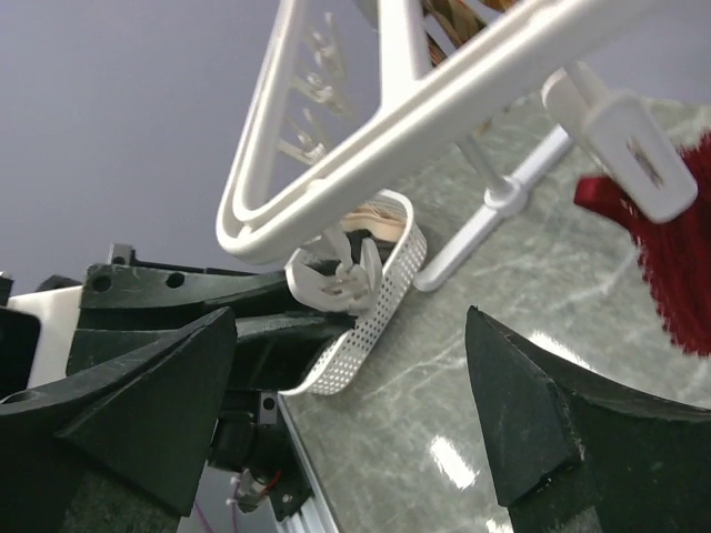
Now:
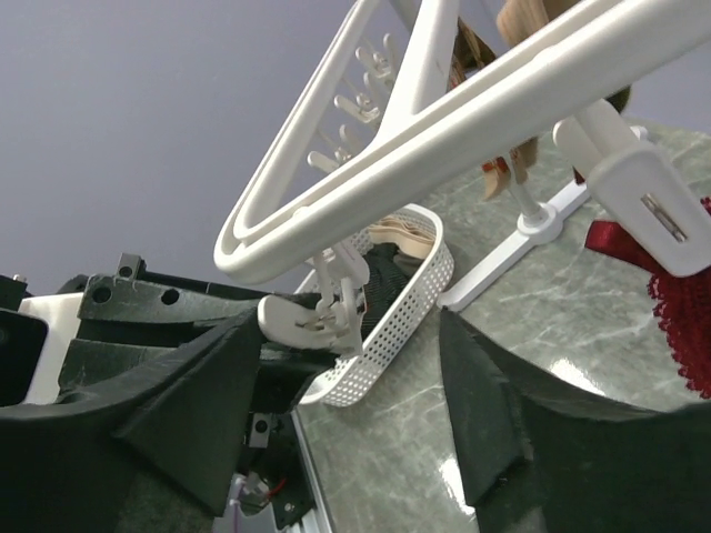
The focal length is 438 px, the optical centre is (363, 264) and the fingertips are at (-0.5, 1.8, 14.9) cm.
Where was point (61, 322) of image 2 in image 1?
[55, 316]
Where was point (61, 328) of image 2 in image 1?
[56, 321]
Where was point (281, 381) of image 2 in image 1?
[287, 356]
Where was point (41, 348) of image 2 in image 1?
[36, 342]
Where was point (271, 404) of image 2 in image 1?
[278, 380]
